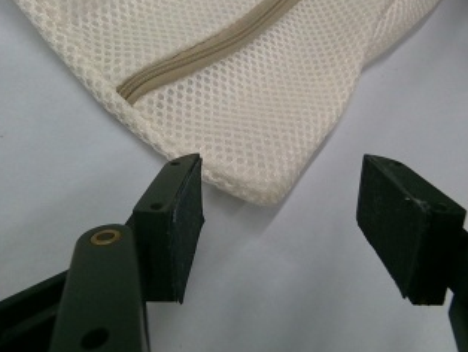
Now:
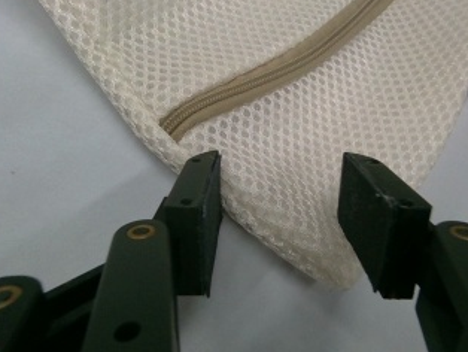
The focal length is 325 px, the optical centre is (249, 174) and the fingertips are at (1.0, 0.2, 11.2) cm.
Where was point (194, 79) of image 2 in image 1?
[144, 55]
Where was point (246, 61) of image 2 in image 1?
[187, 40]
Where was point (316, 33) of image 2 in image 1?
[246, 16]
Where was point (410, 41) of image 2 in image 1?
[323, 22]
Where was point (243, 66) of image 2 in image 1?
[185, 44]
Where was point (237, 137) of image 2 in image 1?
[182, 102]
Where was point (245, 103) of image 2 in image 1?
[188, 74]
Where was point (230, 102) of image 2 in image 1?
[175, 73]
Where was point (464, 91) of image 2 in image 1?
[360, 63]
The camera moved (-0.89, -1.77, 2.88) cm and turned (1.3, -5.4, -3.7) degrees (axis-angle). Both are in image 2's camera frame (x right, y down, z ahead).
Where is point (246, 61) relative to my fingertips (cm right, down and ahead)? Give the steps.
Match in image 1: (187, 40)
Lens distortion: small
Corrected for the turn = (187, 40) rotated by (-1.3, 5.4, 3.7) degrees = (227, 47)
Parallax in x = 227 - 246 = -19 px
Pixels from centre = 227 - 249 = -22 px
Depth = (focal length * move right - pixels from centre * move ahead) / parallax = (325 * (-0.89) - (-22) * 2.88) / (-19) = (-289.25 - (-63.36)) / (-19) = -225.89 / (-19) = 11.9 cm
Right of the camera = (x - centre x) * depth / focal length = (246 - 249) * 11.9 / 325 = -0.1 cm
Down from the camera = (y - centre y) * depth / focal length = (61 - 174) * 11.9 / 325 = -4.1 cm
From the fingertips = (right, down, depth) - fingertips = (-0.1, -4.1, 11.9) - (1.0, 0.2, 11.2) = (-1.1, -4.3, 0.7) cm
Between the fingers? no
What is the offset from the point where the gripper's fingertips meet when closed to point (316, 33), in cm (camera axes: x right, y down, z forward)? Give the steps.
Match in image 1: (246, 16)
Lens distortion: small
Corrected for the turn = (246, 16) rotated by (-1.3, 5.4, 3.7) degrees = (286, 25)
Parallax in x = 286 - 316 = -30 px
Pixels from centre = 286 - 249 = 37 px
Depth = (focal length * move right - pixels from centre * move ahead) / parallax = (325 * (-0.89) - 37 * 2.88) / (-30) = (-289.25 - 106.56) / (-30) = -395.81 / (-30) = 13.2 cm
Right of the camera = (x - centre x) * depth / focal length = (316 - 249) * 13.2 / 325 = 2.7 cm
Down from the camera = (y - centre y) * depth / focal length = (33 - 174) * 13.2 / 325 = -5.7 cm
From the fingertips = (right, down, depth) - fingertips = (2.7, -5.7, 13.2) - (1.0, 0.2, 11.2) = (1.7, -5.9, 2.0) cm
Between the fingers? no
